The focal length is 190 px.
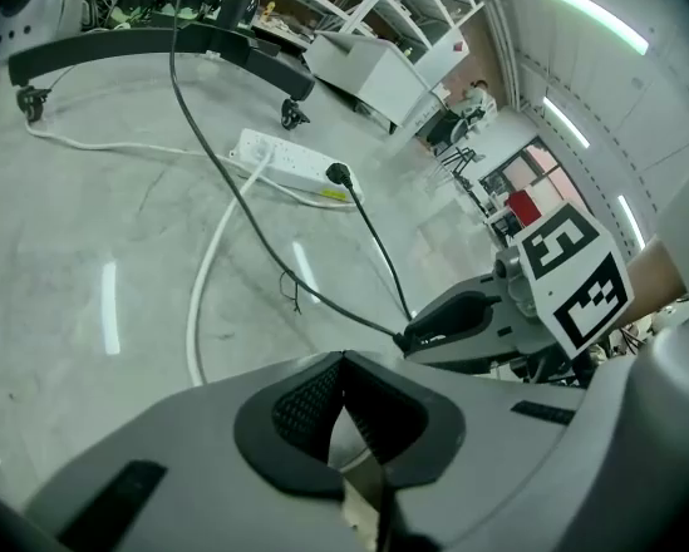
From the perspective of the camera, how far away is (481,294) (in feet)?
0.535

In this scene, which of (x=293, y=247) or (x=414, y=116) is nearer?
(x=293, y=247)

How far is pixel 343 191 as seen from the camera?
0.309 m

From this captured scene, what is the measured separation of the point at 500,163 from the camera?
395.1cm

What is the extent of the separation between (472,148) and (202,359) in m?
6.529

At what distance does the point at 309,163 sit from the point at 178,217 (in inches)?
8.17

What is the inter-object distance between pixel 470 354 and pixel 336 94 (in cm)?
146.6

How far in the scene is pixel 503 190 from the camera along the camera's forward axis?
4277mm

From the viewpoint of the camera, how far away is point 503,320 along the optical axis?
125 mm

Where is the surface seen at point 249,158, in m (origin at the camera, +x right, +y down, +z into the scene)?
(-0.121, -0.148, 0.201)

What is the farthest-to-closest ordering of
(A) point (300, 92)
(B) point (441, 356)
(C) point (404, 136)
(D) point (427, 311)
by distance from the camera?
(C) point (404, 136)
(A) point (300, 92)
(D) point (427, 311)
(B) point (441, 356)

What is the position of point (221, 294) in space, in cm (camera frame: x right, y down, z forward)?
(-11.1, 1.8, 15.5)

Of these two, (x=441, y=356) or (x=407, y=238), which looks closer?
(x=441, y=356)

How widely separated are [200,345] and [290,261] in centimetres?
12.5

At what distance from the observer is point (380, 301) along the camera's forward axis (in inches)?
10.93

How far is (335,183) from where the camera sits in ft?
0.956

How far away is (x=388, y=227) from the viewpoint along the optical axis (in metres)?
0.392

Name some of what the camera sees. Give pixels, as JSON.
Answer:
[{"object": "cable", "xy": [222, 158]}]
